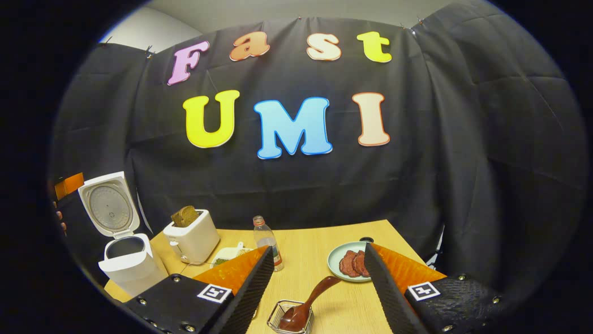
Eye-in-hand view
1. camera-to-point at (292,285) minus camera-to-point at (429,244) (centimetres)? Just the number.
-29.5
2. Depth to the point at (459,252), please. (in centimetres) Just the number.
49.6
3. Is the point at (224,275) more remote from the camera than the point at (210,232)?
no
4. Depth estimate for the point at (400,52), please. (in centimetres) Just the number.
70.3
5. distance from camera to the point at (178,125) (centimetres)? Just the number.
80.4
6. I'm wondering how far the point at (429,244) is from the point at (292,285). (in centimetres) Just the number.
78.7
